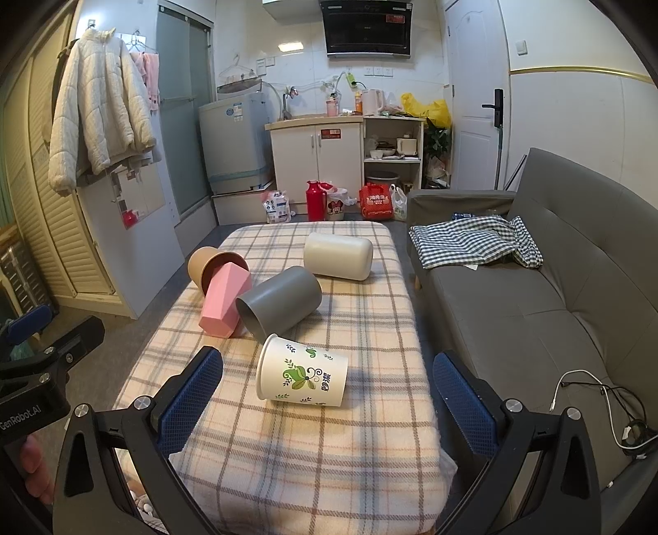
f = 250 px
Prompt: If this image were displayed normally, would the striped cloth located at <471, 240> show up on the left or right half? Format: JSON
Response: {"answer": "right"}

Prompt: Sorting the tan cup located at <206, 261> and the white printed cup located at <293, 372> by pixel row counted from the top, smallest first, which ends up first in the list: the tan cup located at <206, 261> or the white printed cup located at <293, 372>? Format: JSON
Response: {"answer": "the tan cup"}

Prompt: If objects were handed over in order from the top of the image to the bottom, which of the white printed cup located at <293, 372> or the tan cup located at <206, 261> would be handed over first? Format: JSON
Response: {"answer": "the tan cup"}

